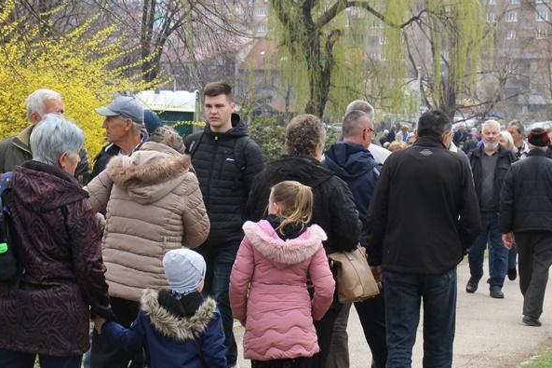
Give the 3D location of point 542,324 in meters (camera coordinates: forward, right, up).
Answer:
(11.83, 2.74, -1.45)

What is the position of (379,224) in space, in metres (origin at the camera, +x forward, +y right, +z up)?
(7.51, 0.67, -0.27)

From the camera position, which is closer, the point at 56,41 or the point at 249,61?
the point at 56,41

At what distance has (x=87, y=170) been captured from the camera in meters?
8.37

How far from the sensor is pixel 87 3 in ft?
102

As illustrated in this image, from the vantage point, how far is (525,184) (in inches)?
469

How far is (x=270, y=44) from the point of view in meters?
30.9

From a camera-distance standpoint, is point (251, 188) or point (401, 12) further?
point (401, 12)

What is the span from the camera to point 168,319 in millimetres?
5603

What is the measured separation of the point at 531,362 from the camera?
9.77 metres

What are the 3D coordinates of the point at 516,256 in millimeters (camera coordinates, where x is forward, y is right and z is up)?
(14730, 3070, -927)

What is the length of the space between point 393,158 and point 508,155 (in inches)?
265

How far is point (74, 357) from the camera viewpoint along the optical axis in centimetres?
558

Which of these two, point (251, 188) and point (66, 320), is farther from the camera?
point (251, 188)

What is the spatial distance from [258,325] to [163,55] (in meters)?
25.9

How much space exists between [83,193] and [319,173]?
1.83 metres

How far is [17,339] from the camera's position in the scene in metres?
5.46

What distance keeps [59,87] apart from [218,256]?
34.9 feet

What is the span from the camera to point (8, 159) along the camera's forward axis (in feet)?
24.4

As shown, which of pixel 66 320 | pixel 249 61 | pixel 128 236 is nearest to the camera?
pixel 66 320

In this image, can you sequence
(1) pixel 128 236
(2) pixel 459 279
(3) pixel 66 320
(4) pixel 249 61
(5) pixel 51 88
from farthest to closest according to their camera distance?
(4) pixel 249 61
(5) pixel 51 88
(2) pixel 459 279
(1) pixel 128 236
(3) pixel 66 320

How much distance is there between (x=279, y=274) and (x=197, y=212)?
0.65m

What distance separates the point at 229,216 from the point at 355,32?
2410 cm
